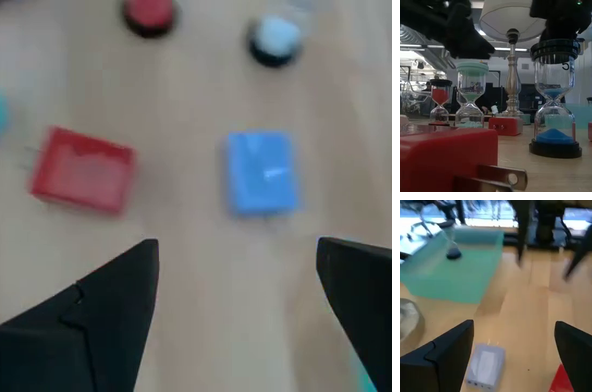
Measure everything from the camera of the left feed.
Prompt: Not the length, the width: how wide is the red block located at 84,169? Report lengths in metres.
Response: 0.059 metres.

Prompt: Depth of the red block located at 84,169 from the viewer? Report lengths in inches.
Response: 8.9 inches.

